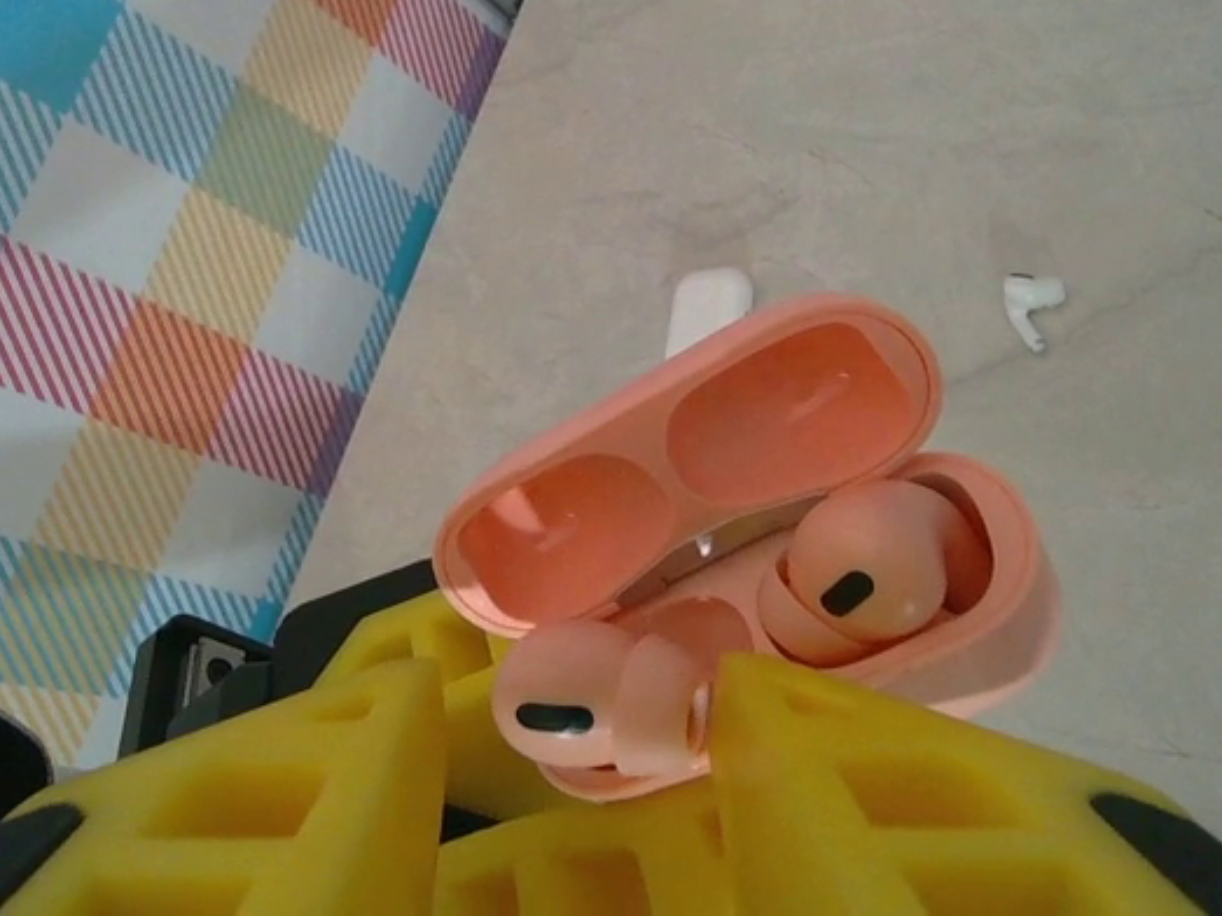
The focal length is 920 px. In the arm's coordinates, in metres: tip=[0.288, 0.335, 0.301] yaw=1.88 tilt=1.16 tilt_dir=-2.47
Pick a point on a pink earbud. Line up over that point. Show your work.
Pink earbud: at (585, 699)
Going straight down, the gripper lands at: (579, 704)
Error right in the picture: about 0.000 m
Error up in the picture: about 0.000 m
Picture right, in the arm's axes = (cos(yaw), sin(yaw)) = (cos(1.88), sin(1.88)) = (-0.304, 0.953)
Picture up, in the arm's axes = (-sin(yaw), cos(yaw)) = (-0.953, -0.304)
Move = error right * picture right + error up * picture up = 0.000 * (-0.304, 0.953) + 0.000 * (-0.953, -0.304) = (0.000, 0.000) m
New position = tip + move = (0.288, 0.335) + (0.000, 0.000) = (0.288, 0.335) m
Length of the move = sqrt(0.000^2 + 0.000^2) = 0.000 m
Lined up before moving (within 0.02 m)? 0.000 < 0.02, so yes
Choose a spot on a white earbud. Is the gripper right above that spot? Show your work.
White earbud: at (1031, 304)
Going straight down, the gripper lands at: (579, 704)
Error right in the picture: about 0.012 m
Error up in the picture: about 0.197 m
Picture right, in the arm's axes = (cos(yaw), sin(yaw)) = (cos(1.88), sin(1.88)) = (-0.304, 0.953)
Picture up, in the arm's axes = (-sin(yaw), cos(yaw)) = (-0.953, -0.304)
Move = error right * picture right + error up * picture up = 0.012 * (-0.304, 0.953) + 0.197 * (-0.953, -0.304) = (-0.191, -0.048) m
New position = tip + move = (0.288, 0.335) + (-0.191, -0.048) = (0.097, 0.287) m
Length of the move = sqrt((-0.191)^2 + (-0.048)^2) = 0.197 m
Lined up (within 0.02 m)? 0.197 >= 0.02, so no
